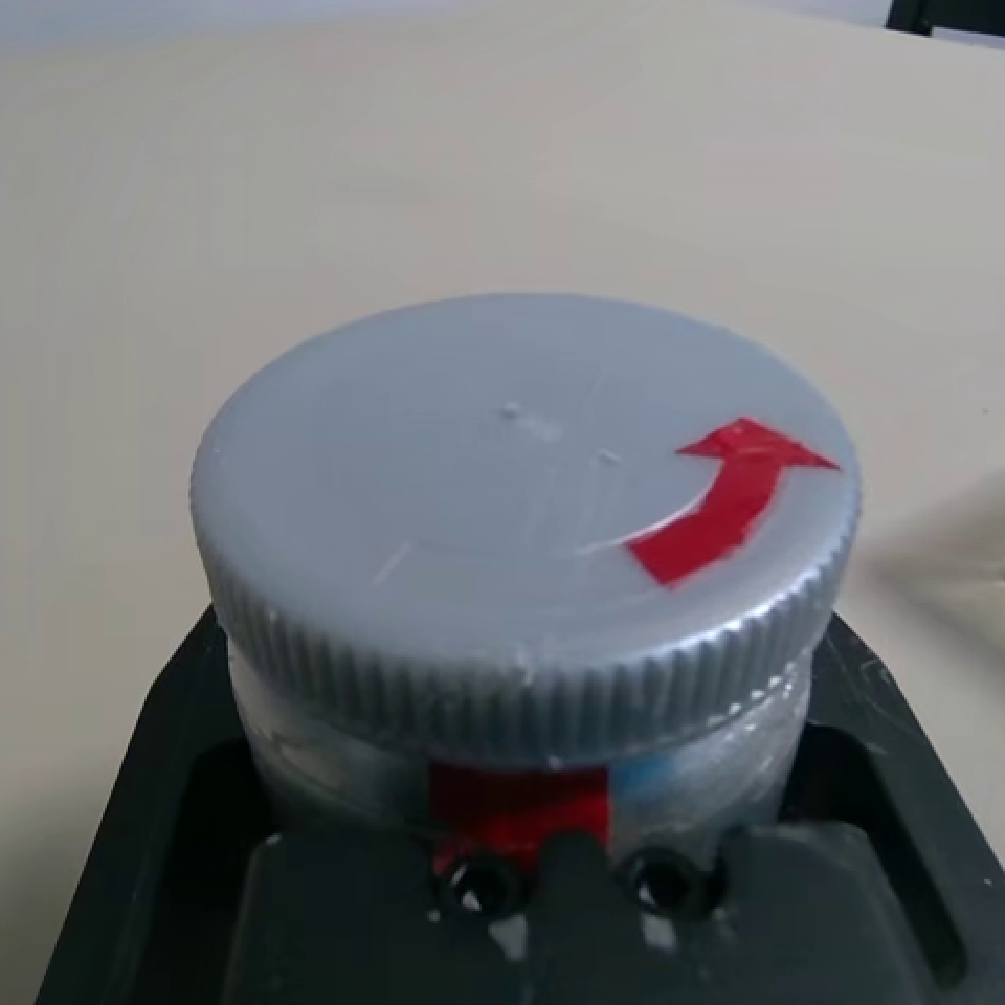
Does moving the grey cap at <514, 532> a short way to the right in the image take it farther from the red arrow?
No
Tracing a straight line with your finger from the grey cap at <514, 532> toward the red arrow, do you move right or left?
Right
